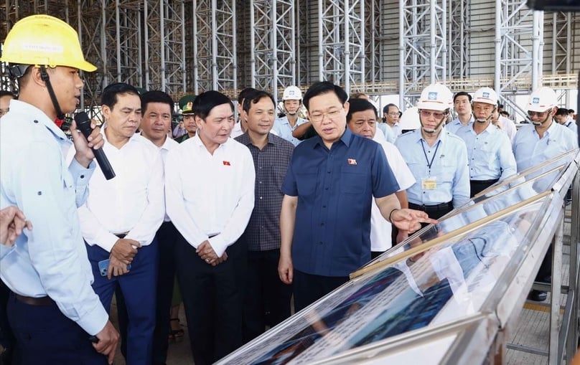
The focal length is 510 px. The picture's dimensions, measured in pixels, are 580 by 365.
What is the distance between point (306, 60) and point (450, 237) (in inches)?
1009

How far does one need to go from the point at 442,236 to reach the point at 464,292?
70 cm

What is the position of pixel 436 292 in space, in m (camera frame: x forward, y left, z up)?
(1.30, -0.37, -0.28)

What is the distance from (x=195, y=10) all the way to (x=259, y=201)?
61.4ft

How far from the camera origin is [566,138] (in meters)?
5.03

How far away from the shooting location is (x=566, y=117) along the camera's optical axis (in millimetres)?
11719

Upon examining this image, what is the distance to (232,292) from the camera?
3.06m

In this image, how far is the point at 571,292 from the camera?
263 centimetres

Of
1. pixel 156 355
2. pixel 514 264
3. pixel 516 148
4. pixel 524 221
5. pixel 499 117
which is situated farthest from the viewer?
pixel 499 117

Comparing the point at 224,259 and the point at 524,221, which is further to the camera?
the point at 224,259

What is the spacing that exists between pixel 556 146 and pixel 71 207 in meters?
4.69

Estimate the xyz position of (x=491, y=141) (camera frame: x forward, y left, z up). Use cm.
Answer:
(501, -197, 40)

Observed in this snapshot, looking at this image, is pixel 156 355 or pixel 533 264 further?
pixel 156 355

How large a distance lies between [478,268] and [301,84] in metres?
26.0

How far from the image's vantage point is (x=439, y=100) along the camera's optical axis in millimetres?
4047

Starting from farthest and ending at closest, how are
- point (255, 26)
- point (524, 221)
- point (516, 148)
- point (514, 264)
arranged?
point (255, 26)
point (516, 148)
point (524, 221)
point (514, 264)

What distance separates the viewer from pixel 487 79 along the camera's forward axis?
18.1 m

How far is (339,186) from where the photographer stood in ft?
8.43

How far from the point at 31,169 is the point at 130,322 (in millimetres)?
1521

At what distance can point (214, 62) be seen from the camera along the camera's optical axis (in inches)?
792

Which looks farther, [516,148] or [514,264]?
[516,148]

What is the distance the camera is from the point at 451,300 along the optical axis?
1172 mm

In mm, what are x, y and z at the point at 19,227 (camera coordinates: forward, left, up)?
(1514, 801, -134)
